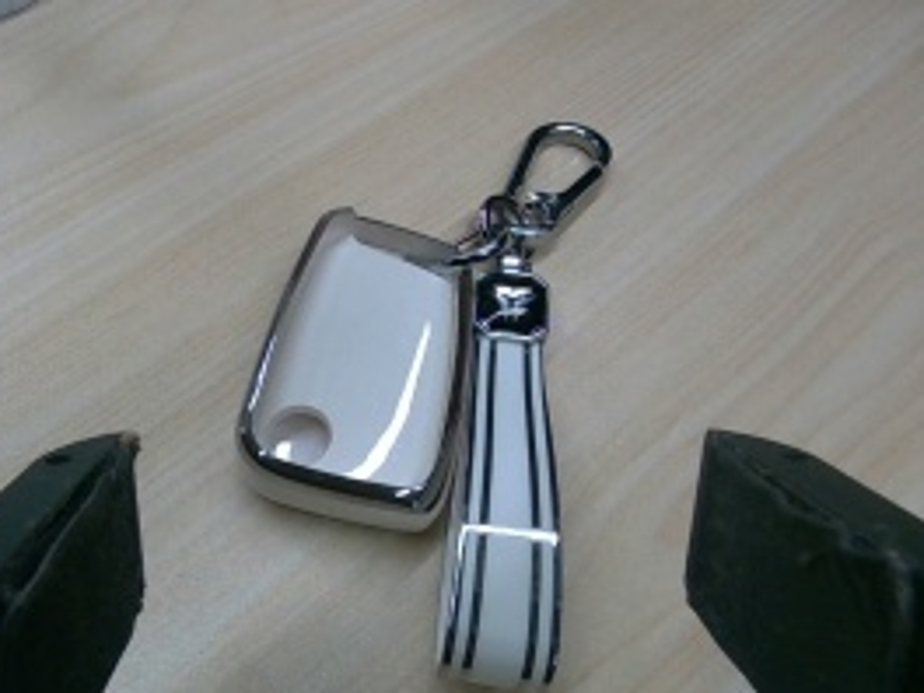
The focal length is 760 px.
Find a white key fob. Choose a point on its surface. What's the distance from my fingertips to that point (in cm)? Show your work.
Where the fingertips would meet: at (422, 471), depth ~ 11.4 cm
White key fob: at (348, 411), depth ~ 14.6 cm
Ahead = object depth - fingertip depth = 14.6 - 11.4 = 3.2 cm
Right of the fingertips ~ -1.1 cm
Down from the fingertips ~ -0.9 cm
Straight-line distance = sqrt(ahead**2 + right**2 + down**2) = sqrt(3.2**2 + (-1.1)**2 + (-0.9)**2) = 3.5 cm
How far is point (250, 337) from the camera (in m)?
0.167
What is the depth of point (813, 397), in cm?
16.3
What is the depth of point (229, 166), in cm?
19.3
